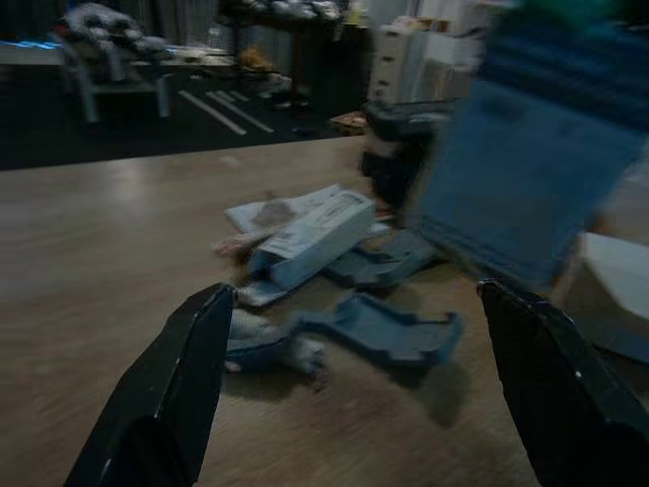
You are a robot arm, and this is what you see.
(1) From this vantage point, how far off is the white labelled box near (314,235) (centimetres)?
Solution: 33.7 cm.
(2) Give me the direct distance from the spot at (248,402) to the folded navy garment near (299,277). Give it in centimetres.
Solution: The camera can't see the folded navy garment from here.
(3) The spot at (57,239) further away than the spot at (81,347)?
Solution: Yes.
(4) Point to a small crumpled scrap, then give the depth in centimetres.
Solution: (270,351), 24.9 cm
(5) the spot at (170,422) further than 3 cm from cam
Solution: Yes.
